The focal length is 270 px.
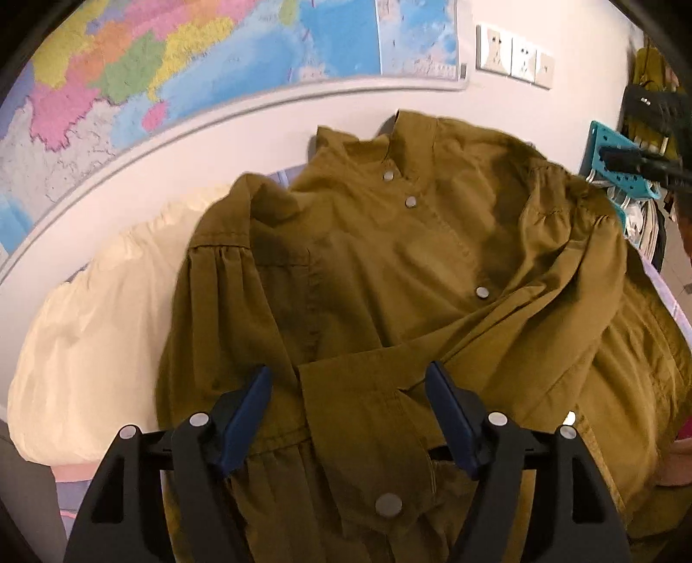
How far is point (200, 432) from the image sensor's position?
0.205 feet

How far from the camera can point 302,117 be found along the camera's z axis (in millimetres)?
293

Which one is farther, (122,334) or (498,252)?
(498,252)

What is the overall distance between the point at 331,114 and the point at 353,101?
0.036 m

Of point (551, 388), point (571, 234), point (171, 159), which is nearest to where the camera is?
point (551, 388)

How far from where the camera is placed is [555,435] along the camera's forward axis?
0.061m

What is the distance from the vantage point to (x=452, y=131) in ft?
0.917

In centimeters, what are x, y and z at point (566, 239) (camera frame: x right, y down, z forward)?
(23.2, -6.3, 20.5)

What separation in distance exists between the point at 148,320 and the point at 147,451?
0.151m

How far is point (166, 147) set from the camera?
0.803 feet

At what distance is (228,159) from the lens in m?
0.299

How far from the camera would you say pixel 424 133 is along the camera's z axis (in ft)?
0.932

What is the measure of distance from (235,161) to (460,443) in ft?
1.245

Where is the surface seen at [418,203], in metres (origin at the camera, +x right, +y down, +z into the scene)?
(0.078, -0.103, 0.267)

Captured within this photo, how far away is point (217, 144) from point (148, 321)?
0.246 m

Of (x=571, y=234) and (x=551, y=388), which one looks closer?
(x=551, y=388)

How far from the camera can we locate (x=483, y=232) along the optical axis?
0.795 ft

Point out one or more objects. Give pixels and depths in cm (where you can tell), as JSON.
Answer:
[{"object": "cuff", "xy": [372, 442]}, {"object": "big map", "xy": [195, 65]}, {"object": "cream cloth", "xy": [100, 338]}, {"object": "teal rack", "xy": [634, 185]}, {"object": "white wall", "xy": [519, 113], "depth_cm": 36.5}]
